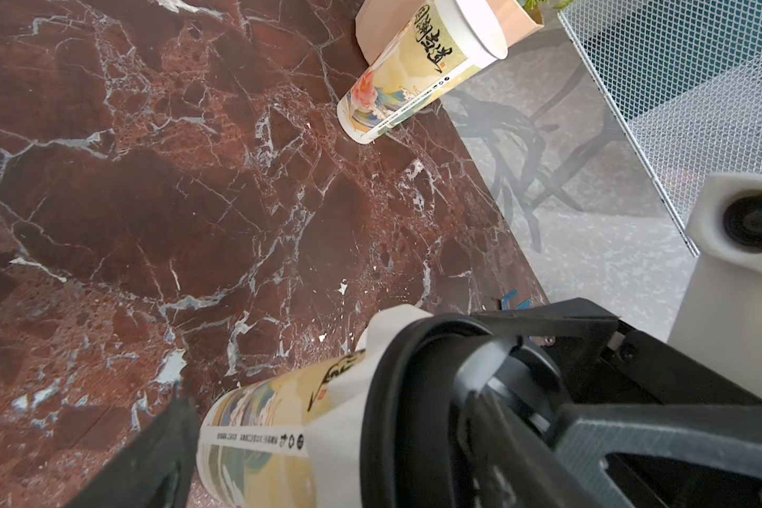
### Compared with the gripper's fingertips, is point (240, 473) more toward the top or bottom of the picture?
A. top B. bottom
B.

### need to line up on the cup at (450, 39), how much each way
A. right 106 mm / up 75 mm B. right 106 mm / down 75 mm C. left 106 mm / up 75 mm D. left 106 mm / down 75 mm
A.

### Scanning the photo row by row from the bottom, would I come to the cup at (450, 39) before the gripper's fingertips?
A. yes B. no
B.

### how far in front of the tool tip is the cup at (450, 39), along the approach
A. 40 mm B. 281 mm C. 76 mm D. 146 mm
B.

